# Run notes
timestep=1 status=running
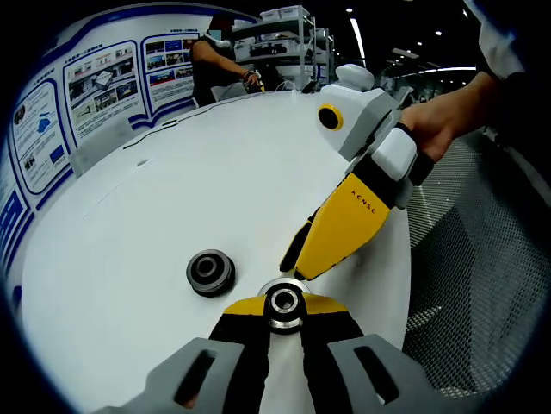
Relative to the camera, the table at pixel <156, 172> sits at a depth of 33.4 cm.
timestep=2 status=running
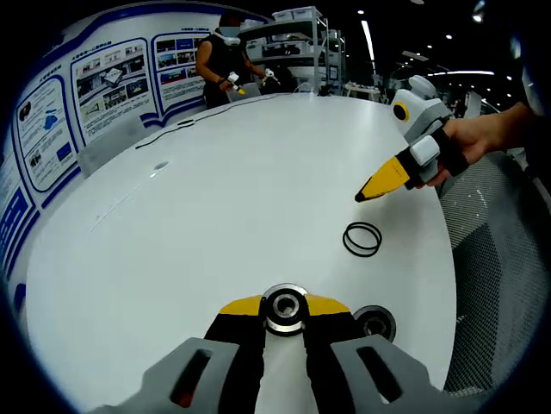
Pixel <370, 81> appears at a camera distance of 400.4 cm.
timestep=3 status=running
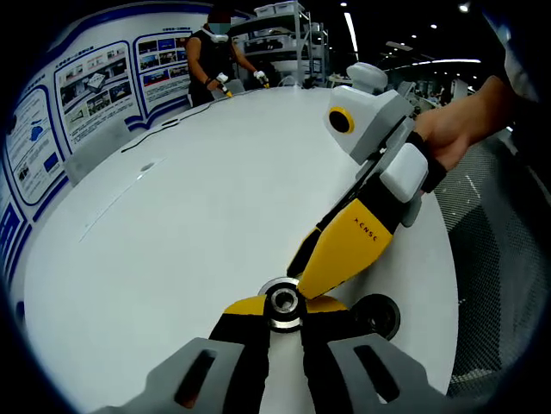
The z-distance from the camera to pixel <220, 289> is 14.9 cm.
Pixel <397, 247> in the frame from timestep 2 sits 17.6 cm from the camera.
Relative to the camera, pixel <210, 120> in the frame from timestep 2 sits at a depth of 72.5 cm.
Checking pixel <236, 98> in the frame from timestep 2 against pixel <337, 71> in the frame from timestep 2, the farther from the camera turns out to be pixel <337, 71> in the frame from timestep 2.
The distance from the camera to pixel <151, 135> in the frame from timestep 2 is 74.1 cm.
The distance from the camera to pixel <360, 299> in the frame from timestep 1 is 13.5 cm.
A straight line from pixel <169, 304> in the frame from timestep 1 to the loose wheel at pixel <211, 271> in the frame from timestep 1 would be 6.0 cm long.
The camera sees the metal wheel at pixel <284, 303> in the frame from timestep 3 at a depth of 12.6 cm.
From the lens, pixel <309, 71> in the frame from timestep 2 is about 268.3 cm away.
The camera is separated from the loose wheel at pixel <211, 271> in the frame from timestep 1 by 13.8 cm.
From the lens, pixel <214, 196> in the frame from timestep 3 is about 24.8 cm away.
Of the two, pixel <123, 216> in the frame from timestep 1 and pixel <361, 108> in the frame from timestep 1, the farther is pixel <123, 216> in the frame from timestep 1.
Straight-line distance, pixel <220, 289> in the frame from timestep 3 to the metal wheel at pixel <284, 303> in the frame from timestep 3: 6.1 cm.
